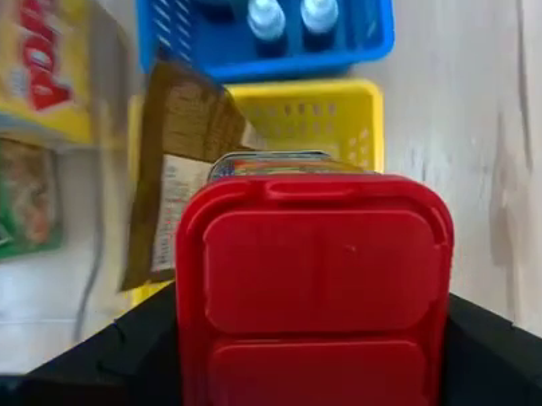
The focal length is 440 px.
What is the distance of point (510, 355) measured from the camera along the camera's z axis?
0.213 ft

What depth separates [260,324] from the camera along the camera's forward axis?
70 millimetres

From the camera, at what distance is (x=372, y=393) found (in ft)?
0.237

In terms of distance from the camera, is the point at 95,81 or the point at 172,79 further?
the point at 95,81

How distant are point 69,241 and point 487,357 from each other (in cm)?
24.4

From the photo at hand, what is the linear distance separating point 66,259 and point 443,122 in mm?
229

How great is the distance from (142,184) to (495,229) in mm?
188

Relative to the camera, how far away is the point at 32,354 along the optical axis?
0.846 feet

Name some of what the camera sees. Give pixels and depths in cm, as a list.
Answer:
- basket (310, 115): 20.8 cm

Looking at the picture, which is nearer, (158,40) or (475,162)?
(158,40)

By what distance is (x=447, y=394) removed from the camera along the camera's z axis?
7.8 centimetres

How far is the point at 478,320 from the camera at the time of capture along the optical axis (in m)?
0.077

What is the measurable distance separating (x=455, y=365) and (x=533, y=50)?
8.54 inches

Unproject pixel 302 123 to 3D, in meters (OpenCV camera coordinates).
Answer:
(0.015, -0.039, 0.217)

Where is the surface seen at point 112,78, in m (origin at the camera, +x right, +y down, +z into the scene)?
(-0.090, -0.070, 0.243)

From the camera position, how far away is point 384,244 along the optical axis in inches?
2.70

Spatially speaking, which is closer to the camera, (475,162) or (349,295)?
(349,295)

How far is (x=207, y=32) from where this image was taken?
9.77 inches
